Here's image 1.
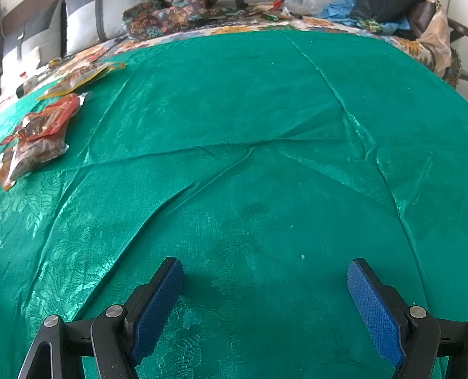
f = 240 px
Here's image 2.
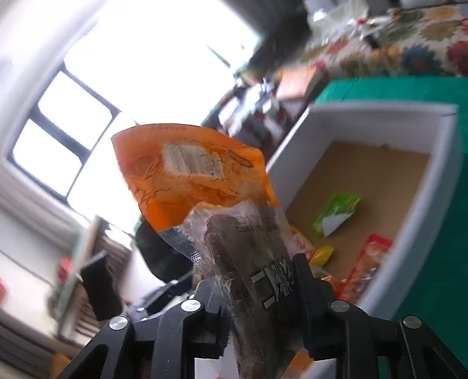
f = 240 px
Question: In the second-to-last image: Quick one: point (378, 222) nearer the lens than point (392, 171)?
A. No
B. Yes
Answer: B

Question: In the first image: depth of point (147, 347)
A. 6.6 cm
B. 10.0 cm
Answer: A

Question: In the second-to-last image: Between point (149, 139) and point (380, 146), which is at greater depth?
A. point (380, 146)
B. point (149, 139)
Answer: B

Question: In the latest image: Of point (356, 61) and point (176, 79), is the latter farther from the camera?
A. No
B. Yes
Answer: B

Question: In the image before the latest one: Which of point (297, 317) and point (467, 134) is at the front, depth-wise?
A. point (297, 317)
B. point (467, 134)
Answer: A

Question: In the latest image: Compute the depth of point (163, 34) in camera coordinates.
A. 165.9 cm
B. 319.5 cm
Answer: A

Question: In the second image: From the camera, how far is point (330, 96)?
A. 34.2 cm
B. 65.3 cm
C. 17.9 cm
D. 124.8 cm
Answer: B

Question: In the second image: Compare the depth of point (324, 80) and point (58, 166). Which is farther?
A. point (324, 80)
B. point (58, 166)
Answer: B

